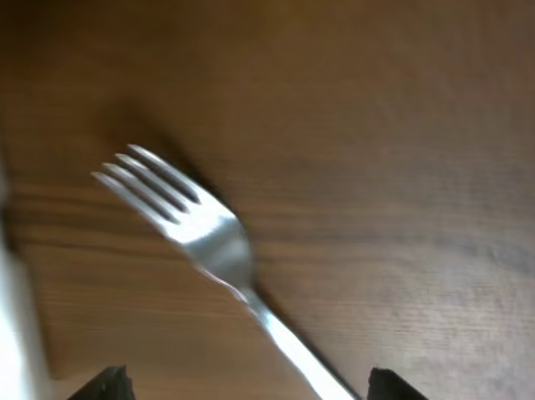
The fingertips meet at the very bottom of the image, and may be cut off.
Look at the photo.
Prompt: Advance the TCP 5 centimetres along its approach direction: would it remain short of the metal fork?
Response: Yes

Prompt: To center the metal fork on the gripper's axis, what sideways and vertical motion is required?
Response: Adjust 2.4 centimetres to the left and 0.4 centimetres up.

